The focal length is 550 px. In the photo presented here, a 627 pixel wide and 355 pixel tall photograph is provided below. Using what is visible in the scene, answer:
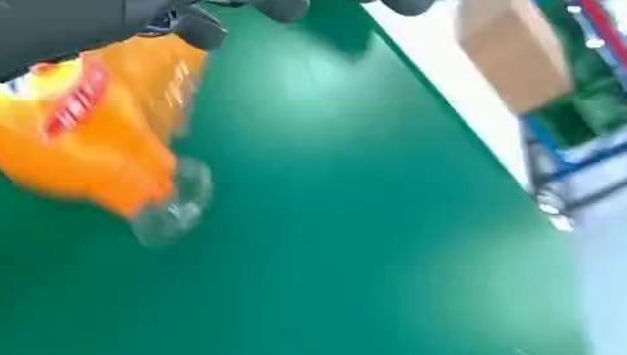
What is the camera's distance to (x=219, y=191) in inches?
18.00

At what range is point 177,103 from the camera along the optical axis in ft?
1.448

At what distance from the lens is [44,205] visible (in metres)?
0.340

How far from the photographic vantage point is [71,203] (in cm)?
35.4
